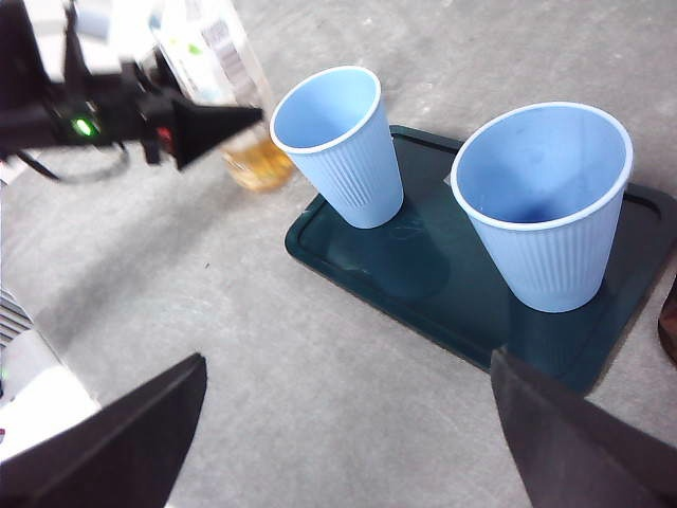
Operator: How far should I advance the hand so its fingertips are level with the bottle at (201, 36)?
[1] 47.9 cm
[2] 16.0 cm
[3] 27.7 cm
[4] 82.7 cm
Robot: [3]
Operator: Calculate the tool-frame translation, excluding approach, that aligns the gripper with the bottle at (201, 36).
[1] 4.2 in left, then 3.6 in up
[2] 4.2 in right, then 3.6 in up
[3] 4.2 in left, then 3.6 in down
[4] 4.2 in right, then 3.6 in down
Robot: [1]
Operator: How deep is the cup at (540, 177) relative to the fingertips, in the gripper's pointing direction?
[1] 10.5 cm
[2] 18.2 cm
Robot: [2]
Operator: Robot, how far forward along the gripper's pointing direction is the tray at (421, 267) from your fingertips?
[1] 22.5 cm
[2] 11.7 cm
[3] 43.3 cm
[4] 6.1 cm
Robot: [1]
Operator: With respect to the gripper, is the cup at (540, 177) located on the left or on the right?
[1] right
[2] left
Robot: [1]
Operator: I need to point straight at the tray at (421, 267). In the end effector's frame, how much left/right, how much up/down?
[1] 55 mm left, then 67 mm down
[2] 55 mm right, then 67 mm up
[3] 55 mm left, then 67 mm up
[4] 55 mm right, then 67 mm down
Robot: [4]
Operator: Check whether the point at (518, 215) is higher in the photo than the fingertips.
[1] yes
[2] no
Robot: [1]
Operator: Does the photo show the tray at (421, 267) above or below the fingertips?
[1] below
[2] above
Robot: [2]
